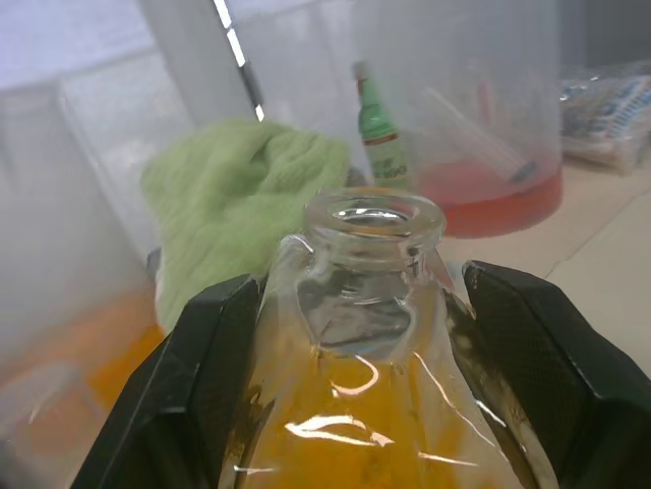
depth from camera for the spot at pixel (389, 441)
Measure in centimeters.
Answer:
Approximately 6.9 cm
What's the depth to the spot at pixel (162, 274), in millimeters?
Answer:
Approximately 245 mm
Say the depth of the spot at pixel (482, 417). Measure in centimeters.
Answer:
Approximately 7.2 cm
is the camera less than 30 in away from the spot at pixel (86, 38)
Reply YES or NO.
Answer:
YES
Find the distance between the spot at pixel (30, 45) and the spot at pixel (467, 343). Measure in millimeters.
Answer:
Approximately 603 mm
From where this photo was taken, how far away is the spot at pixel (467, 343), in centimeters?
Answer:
Approximately 8.4 cm
